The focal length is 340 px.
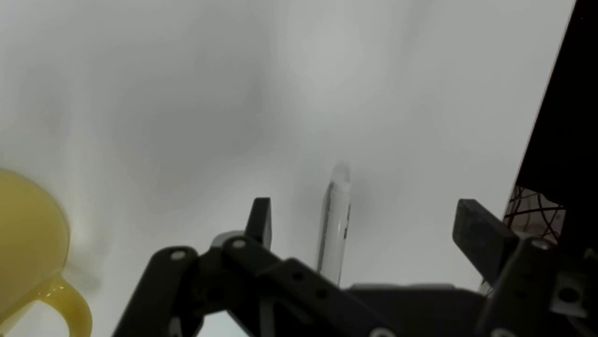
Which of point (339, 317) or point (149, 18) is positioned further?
point (149, 18)

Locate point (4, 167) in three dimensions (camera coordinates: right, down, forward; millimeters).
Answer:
(-175, -2, 203)

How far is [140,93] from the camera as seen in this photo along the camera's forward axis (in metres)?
0.207

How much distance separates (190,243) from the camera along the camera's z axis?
0.233 metres

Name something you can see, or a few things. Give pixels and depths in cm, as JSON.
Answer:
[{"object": "table", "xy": [397, 117], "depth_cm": 23.9}, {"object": "cup", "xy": [28, 234], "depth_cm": 17.9}, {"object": "marker", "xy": [335, 230], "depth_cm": 23.6}]

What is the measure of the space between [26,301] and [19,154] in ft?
0.277

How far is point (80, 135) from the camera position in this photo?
207 millimetres

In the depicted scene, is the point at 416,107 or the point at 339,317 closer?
the point at 339,317

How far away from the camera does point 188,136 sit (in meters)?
0.217

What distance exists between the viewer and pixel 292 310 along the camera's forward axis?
0.085m

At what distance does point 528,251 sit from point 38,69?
25.3 cm

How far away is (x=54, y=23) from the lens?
19.2 cm

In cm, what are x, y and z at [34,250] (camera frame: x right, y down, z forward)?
(-14.2, 4.2, 18.3)

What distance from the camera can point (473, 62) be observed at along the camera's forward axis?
0.240m

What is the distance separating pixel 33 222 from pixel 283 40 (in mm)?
175

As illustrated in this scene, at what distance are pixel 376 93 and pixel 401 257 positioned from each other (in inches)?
4.96

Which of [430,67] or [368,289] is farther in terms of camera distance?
[430,67]

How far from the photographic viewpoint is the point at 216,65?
211 millimetres
